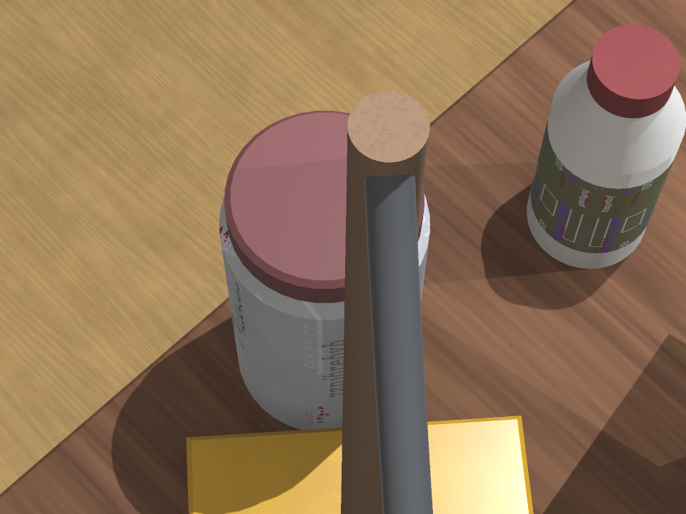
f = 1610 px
Operator: What depth would a depth sensor at the camera report for the bottle @ (607, 149)?
Robot: 0.57 m
Operator: What depth would a depth sensor at the camera report for the point at (8, 411)?
Robot: 1.39 m
Operator: What depth would a depth sensor at the camera report for the point at (38, 135)?
Robot: 1.50 m
Operator: What depth would a depth sensor at the camera report for the point at (93, 138)?
Robot: 1.50 m
